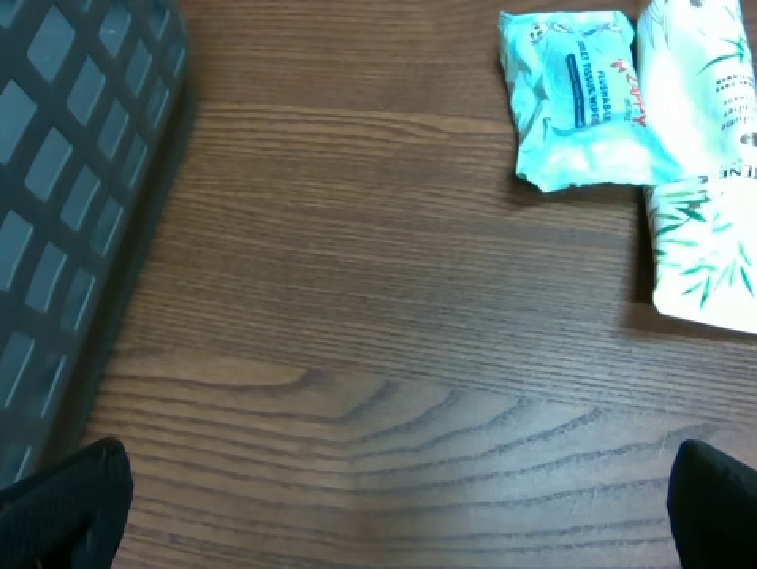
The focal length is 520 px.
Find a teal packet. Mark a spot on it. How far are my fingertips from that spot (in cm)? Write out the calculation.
Where the fingertips would meet: at (387, 468), depth ~ 9.5 cm
Teal packet: at (588, 141), depth ~ 25.1 cm
Ahead = object depth - fingertip depth = 25.1 - 9.5 = 15.6 cm
Right of the fingertips ~ 9.7 cm
Down from the fingertips ~ -10.5 cm
Total distance = sqrt(ahead**2 + right**2 + down**2) = sqrt(15.6**2 + 9.7**2 + (-10.5)**2) = 21.2 cm
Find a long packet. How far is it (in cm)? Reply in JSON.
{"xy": [722, 259], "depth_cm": 22.4}
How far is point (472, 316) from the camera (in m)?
0.253
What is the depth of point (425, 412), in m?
0.236
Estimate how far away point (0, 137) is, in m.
0.165
